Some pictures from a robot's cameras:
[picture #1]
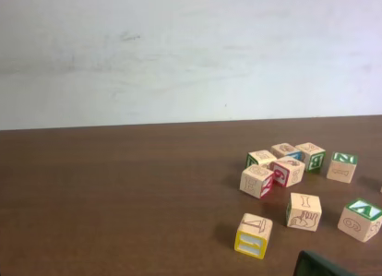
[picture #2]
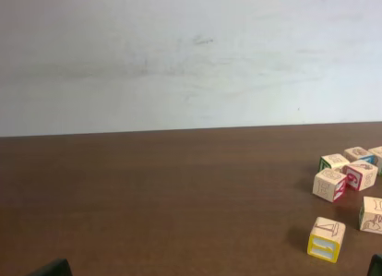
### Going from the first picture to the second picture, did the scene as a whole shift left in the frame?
No.

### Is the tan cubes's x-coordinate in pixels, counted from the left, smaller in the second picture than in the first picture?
No.

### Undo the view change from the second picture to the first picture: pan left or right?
Left.

